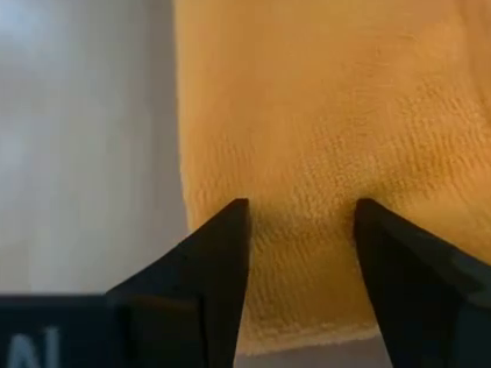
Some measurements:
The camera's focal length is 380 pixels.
> How far ahead of the fingertips is the towel at x=408, y=77, measured along the gripper's pointing direction?
1: 11 mm 2: 22 mm
2: 22 mm
> To aim at the towel at x=408, y=77, where should the TCP go, across and up or down?
1: 31 mm right, 38 mm down 2: 31 mm left, 38 mm up 3: 31 mm right, 38 mm up 4: 31 mm left, 38 mm down
3: 31 mm right, 38 mm up
